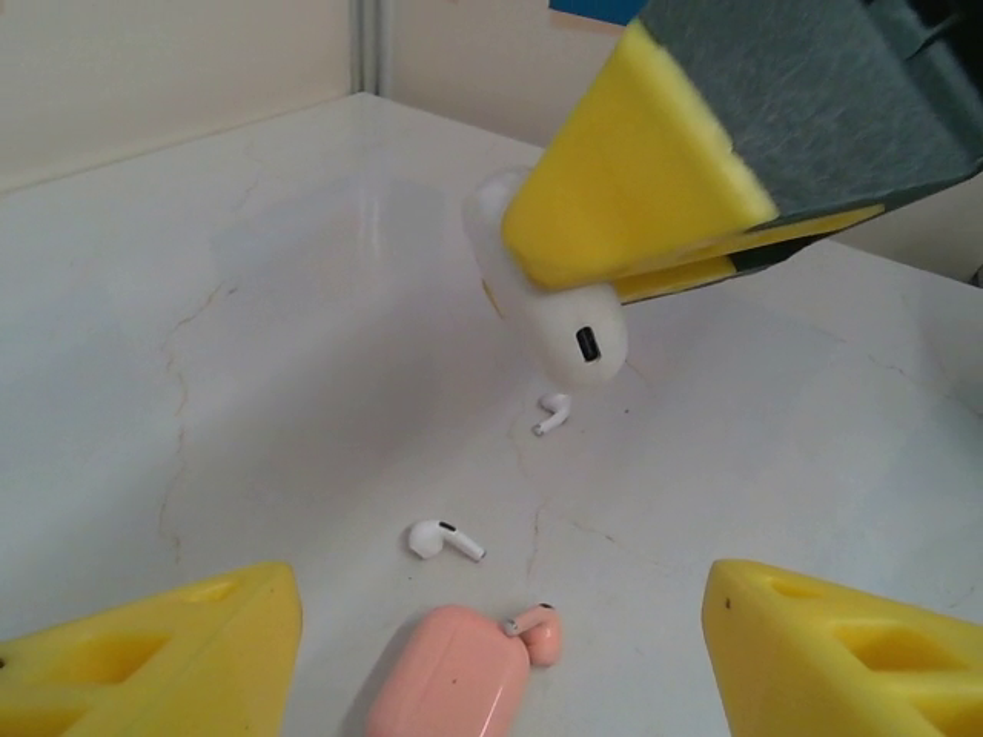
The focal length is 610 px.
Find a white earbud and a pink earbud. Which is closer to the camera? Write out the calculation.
White earbud: at (427, 536), depth ≈ 25.8 cm
Pink earbud: at (538, 625), depth ≈ 22.7 cm
Depths: 22.7 < 25.8
Answer: pink earbud
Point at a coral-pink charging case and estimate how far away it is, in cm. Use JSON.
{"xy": [455, 684], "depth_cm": 20.2}
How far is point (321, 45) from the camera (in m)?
0.72
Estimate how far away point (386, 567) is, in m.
0.26
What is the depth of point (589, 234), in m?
0.10
